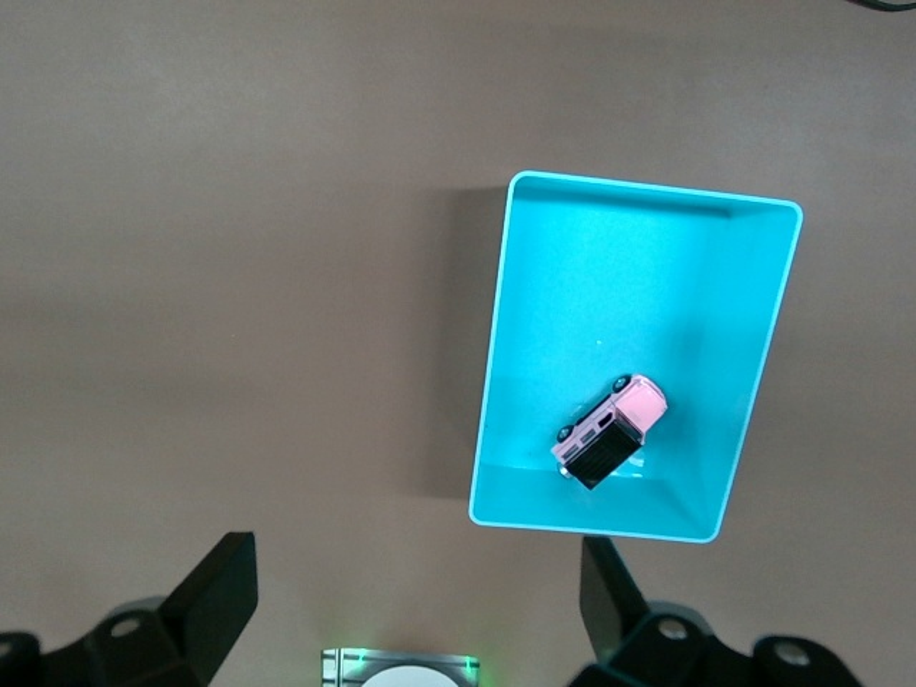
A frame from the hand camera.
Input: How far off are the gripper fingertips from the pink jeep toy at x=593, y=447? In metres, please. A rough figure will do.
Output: 0.40 metres
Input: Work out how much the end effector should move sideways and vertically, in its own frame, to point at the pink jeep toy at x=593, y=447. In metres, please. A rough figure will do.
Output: 0.14 metres to the right, 0.08 metres down
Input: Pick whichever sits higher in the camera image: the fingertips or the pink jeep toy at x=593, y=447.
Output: the pink jeep toy at x=593, y=447
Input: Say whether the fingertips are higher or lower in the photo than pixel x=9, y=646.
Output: higher
